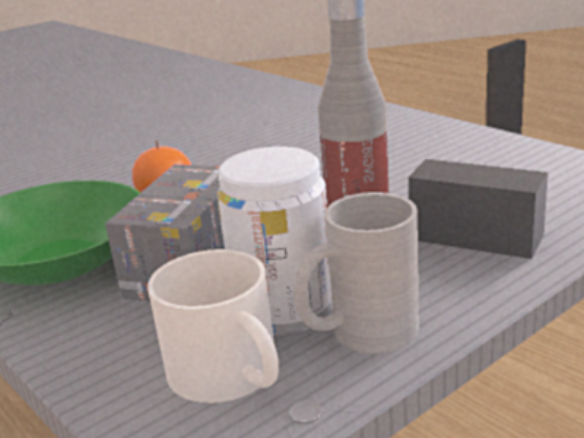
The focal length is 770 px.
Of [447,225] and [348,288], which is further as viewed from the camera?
[447,225]

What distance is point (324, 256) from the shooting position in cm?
54.5

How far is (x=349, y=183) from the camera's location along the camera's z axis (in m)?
0.677

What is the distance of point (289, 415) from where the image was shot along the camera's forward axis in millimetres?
518

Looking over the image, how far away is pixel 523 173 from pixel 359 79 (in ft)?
0.577

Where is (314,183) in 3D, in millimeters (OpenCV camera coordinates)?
(17, -26, 573)

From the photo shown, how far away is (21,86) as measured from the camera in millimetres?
1384

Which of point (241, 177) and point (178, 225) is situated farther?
point (178, 225)

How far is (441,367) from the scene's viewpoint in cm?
55.2

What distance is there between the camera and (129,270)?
2.188 feet

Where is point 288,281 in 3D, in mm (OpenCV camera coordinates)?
(-3, 47, 582)

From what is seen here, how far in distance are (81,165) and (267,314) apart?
0.533 m

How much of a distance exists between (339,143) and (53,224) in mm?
329

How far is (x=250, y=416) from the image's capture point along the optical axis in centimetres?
52.4

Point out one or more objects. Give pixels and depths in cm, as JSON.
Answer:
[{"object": "jar", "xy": [278, 225], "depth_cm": 56.2}, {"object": "block", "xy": [479, 206], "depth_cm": 68.4}, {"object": "bottle", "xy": [351, 107], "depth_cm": 64.9}, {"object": "mug", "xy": [367, 273], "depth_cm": 54.6}]

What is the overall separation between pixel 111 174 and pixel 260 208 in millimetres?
452

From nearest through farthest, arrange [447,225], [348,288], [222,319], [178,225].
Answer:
1. [222,319]
2. [348,288]
3. [178,225]
4. [447,225]

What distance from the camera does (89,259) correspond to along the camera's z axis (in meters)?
0.684
